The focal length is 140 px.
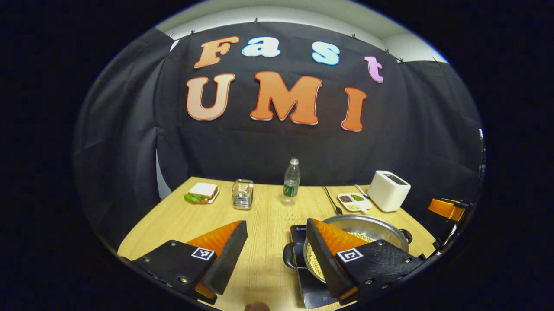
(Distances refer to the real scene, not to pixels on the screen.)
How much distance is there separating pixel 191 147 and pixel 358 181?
1.176 metres

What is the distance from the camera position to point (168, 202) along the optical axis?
42.8 centimetres

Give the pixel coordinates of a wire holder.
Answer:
[242,200]

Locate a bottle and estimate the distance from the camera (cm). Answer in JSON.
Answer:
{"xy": [291, 181], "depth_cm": 52.9}

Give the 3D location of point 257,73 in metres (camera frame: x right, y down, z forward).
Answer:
(-0.111, -0.542, 0.634)

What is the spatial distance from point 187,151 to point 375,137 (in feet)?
4.279

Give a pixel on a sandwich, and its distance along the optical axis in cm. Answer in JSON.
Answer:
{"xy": [201, 191], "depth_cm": 50.9}

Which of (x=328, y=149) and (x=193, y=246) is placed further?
(x=328, y=149)

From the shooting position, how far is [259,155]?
790 mm

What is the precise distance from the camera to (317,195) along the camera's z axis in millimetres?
649

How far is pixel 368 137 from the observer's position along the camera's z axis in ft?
2.559

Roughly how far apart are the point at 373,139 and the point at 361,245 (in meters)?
0.968

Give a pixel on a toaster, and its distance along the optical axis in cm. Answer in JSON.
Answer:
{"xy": [388, 190], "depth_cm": 46.8}

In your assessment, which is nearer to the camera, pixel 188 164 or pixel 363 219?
pixel 363 219

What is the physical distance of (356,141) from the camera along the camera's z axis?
0.788 metres

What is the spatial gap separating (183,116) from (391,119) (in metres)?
1.455

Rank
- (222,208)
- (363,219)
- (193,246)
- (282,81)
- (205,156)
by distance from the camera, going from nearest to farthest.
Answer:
(193,246)
(363,219)
(222,208)
(282,81)
(205,156)

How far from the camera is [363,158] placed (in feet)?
2.705

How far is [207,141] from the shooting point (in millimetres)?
750

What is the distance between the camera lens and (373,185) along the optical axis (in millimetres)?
609

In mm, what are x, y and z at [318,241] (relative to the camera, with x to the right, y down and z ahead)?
(34, 77, 91)

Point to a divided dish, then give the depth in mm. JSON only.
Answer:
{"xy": [354, 200], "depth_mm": 561}
